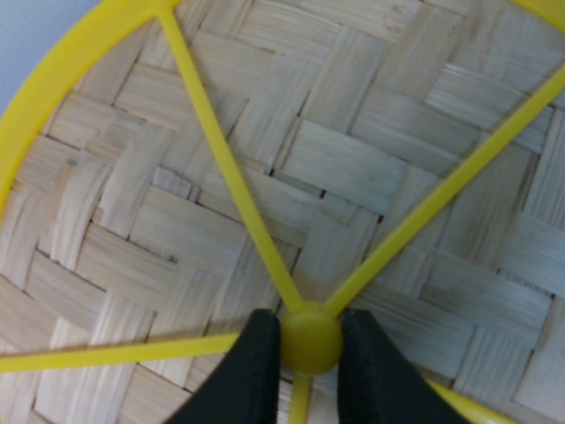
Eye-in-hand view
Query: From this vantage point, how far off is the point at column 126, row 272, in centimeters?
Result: Around 13.1 cm.
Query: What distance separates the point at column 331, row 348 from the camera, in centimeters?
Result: Around 11.4 cm.
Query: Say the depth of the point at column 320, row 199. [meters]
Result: Around 0.129 m.
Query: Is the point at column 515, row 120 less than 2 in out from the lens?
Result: No.
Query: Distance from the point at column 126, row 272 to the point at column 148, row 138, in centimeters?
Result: Around 3.5 cm.
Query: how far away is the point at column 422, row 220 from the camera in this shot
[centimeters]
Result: Around 12.3 cm.
